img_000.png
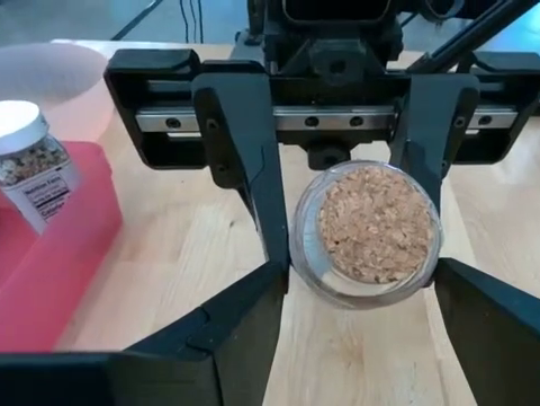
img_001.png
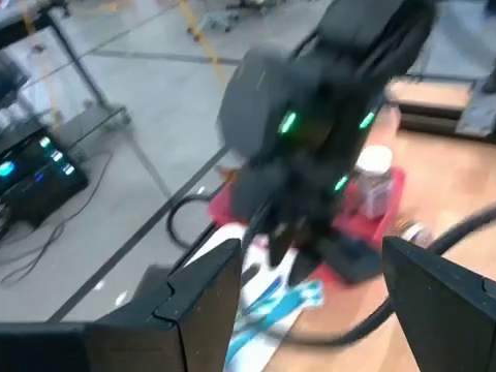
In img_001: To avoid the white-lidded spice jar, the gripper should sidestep left.
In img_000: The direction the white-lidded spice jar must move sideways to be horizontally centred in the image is right.
